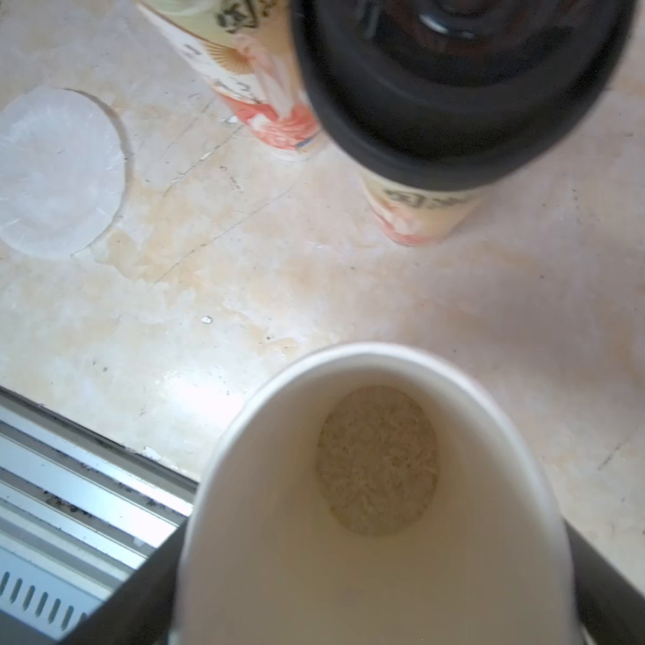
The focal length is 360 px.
**Question:** To get the black lid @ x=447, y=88 out of the picture by the longest sideways route, do I slide it right or left?
**Answer:** Left

**Question:** As a diptych made by cutting this image in two, which panel shows the black lid, left or right?
**Answer:** Right

**Question:** Suppose the picture is shown in a mirror. Does the round whitish leak-proof paper @ x=49, y=153 then appear on the left?
**Answer:** No

